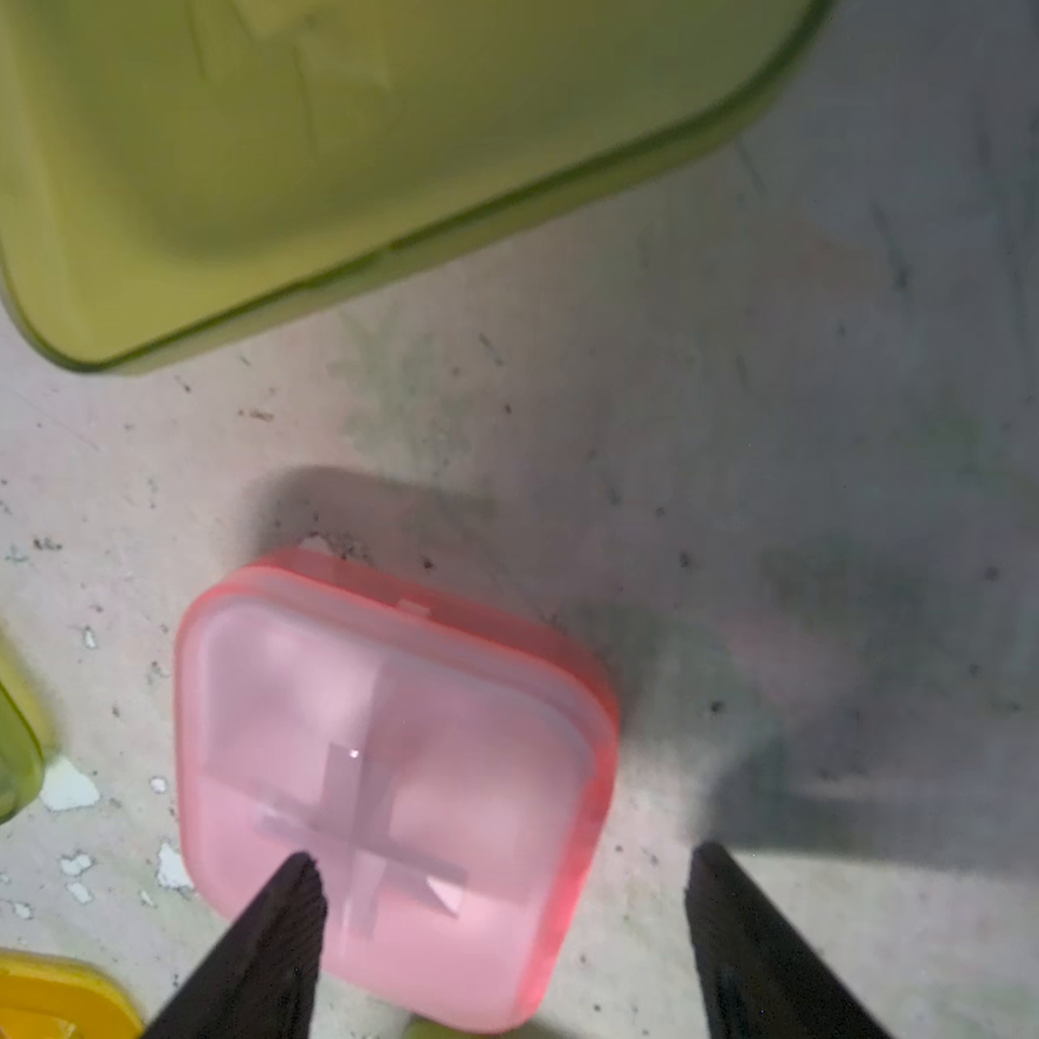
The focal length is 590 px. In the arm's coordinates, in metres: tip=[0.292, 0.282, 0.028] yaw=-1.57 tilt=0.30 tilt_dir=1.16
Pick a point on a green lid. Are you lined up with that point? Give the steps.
Green lid: at (228, 160)
Spot straight below the gripper: (495, 869)
Offset right in the image ≈ -0.042 m
Offset up in the image ≈ 0.098 m
Image right, in the arm's axes = (cos(yaw), sin(yaw)) = (cos(-1.57), sin(-1.57)) = (0.001, -1.000)
Image up, in the arm's axes = (-sin(yaw), cos(yaw)) = (1.000, 0.001)
Move = offset right * image right + offset up * image up = -0.042 * (0.001, -1.000) + 0.098 * (1.000, 0.001) = (0.098, 0.042) m
Goal = tip + move = (0.292, 0.282) + (0.098, 0.042) = (0.390, 0.324) m
Length of the move = sqrt(0.098^2 + 0.042^2) = 0.107 m
Lined up (within 0.02 m)? 0.107 >= 0.02, so no
